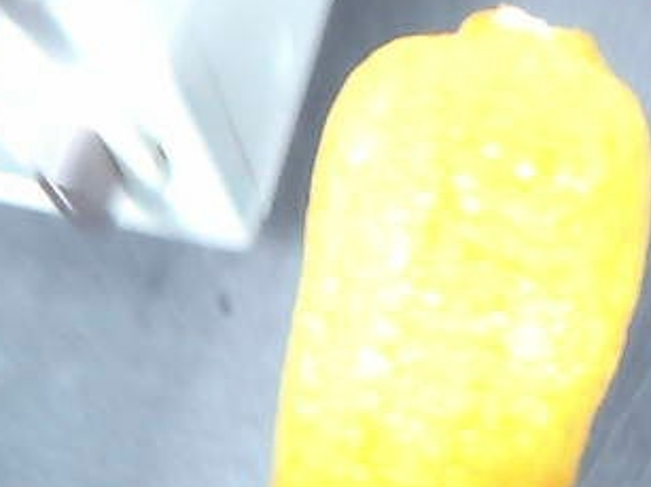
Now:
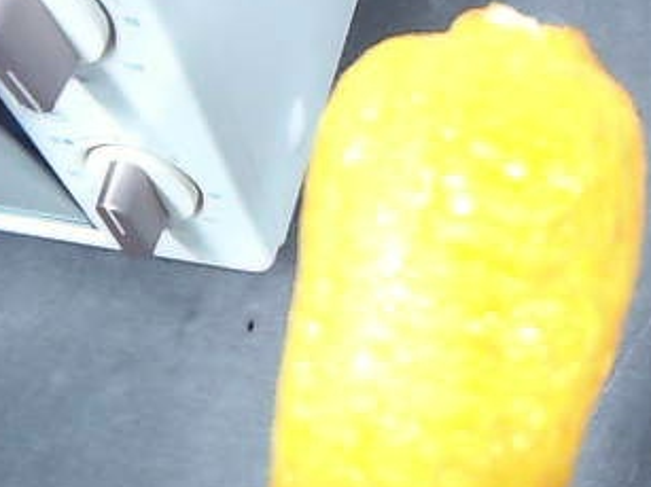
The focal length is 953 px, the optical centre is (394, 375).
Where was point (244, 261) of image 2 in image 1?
[220, 234]
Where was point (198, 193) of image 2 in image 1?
[163, 157]
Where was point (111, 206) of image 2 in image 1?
[52, 182]
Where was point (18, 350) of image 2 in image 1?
out of view
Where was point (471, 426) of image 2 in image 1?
moved
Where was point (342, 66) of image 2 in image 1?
out of view
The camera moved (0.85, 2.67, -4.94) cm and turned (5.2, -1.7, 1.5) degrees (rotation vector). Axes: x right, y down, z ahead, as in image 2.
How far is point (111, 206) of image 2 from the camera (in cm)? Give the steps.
Same point in image 1: (52, 182)
Lens distortion: small
Corrected for the turn = (52, 182) rotated by (-5.2, 1.7, -1.5) degrees = (84, 281)
Disparity in y = 281 - 206 = 75 px
Pixels from centre = 281 - 375 = -94 px
Depth = (focal length * move down - pixels from centre * move ahead) / disparity = (953 * 2.67 - (-94) * (-4.94)) / 75 = (2544.51 - 464.36) / 75 = 2080.15 / 75 = 27.7 cm
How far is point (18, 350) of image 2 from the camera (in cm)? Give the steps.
Same point in image 1: out of view, so can't triangulate
Depth ≈ 37.4 cm
